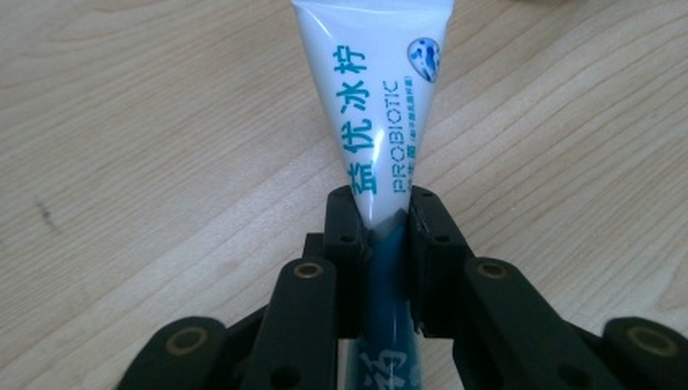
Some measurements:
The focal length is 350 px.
further back: the point at (x=552, y=80) or the white toothpaste tube at (x=369, y=104):
point at (x=552, y=80)
the point at (x=628, y=213) depth value (centimeters):
14.1
spatial distance the point at (x=552, y=80) to the white toothpaste tube at (x=369, y=104) (centimeters):
10.7
the point at (x=640, y=78) distance from lens (centimeters):
14.4
sensor-to-point at (x=262, y=114) distance (centimeters):
14.7
